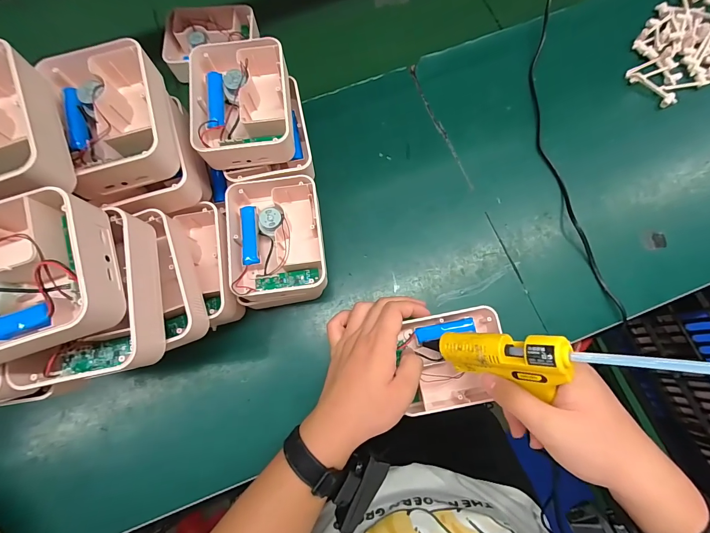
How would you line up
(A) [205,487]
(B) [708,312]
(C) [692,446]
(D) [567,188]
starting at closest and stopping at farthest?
1. (A) [205,487]
2. (D) [567,188]
3. (B) [708,312]
4. (C) [692,446]

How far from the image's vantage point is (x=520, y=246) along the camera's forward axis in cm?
43.2

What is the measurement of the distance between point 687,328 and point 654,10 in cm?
49.1

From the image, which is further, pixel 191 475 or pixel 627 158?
pixel 627 158

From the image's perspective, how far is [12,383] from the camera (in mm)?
241

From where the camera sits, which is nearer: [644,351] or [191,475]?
[191,475]

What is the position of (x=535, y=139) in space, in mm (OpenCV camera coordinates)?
(249, -174, 462)

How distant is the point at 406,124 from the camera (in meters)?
0.48

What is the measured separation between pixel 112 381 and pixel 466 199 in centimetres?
49.5

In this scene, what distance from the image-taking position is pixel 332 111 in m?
0.48

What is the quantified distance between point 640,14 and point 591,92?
16.8cm

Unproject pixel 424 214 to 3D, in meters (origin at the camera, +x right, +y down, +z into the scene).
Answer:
(0.093, -0.069, 0.444)

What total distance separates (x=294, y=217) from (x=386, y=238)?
4.76 inches

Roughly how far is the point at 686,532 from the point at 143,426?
1.654 feet

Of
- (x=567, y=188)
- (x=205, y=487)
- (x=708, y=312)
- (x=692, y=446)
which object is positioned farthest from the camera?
(x=692, y=446)

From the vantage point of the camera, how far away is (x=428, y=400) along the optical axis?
38.5 cm

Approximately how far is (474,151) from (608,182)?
18.1cm

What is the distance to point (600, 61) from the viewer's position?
487mm

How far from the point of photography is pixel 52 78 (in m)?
0.31

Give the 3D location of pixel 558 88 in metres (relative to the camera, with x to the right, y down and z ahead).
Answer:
(0.290, -0.253, 0.477)

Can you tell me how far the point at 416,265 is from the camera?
0.43m

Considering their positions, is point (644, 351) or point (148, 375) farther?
point (644, 351)

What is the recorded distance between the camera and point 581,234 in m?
0.42
